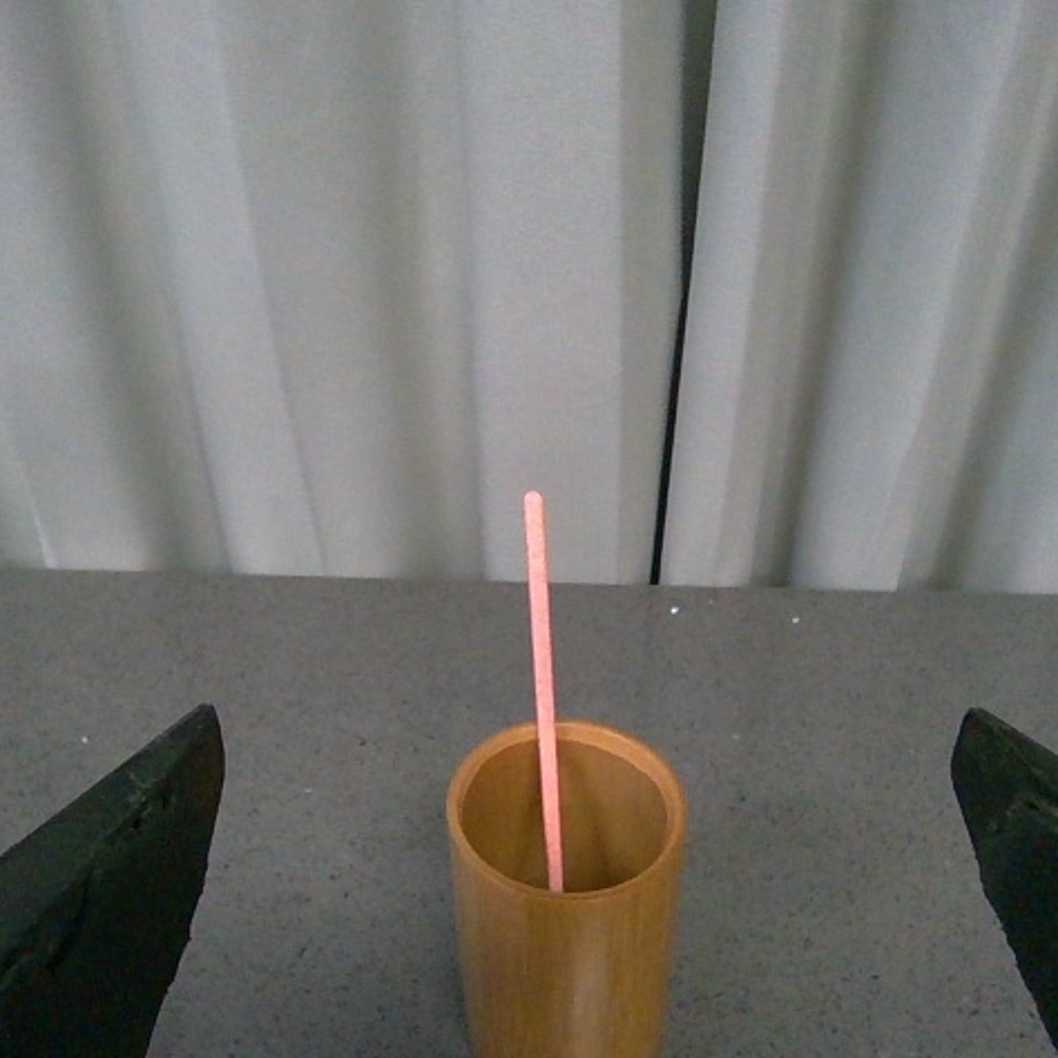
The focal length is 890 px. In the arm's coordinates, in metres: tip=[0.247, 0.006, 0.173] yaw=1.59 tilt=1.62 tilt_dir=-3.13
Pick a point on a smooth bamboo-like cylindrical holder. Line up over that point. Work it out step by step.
Smooth bamboo-like cylindrical holder: at (565, 969)
Spot straight below the gripper: below the picture
Offset right in the picture ≈ 0.008 m
Offset up in the picture ≈ 0.106 m
Picture right, in the arm's axes = (cos(yaw), sin(yaw)) = (cos(1.59), sin(1.59)) = (-0.019, 1.000)
Picture up, in the arm's axes = (-sin(yaw), cos(yaw)) = (-1.000, -0.019)
Move = offset right × picture right + offset up × picture up = 0.008 × (-0.019, 1.000) + 0.106 × (-1.000, -0.019) = (-0.106, 0.006) m
Target = tip + move = (0.247, 0.006) + (-0.106, 0.006) = (0.141, 0.012) m
Distance to move = √((-0.106)² + 0.006²) = 0.106 m
Lined up to begin with (within 0.02 m)? 0.106 ≥ 0.02, so no
